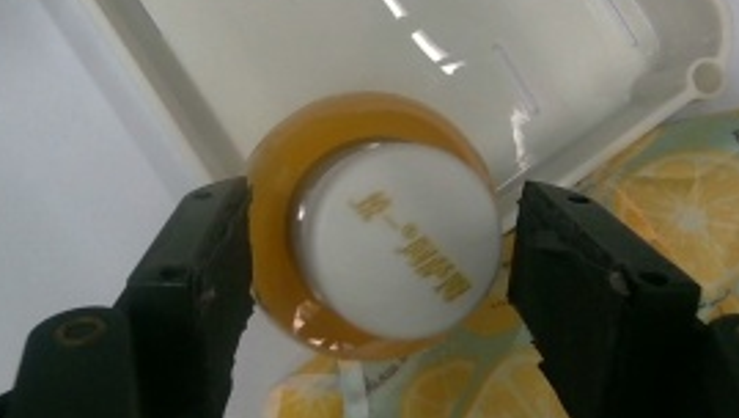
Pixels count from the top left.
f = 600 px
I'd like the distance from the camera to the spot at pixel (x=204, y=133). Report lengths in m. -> The spot at pixel (x=204, y=133) has a depth from the camera of 0.245 m.
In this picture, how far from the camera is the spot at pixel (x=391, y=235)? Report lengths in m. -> The z-distance from the camera to the spot at pixel (x=391, y=235) is 0.101 m.
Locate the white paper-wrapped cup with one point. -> This image doesn't seem to have a white paper-wrapped cup in it.
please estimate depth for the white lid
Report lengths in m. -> The white lid has a depth from the camera of 0.101 m.
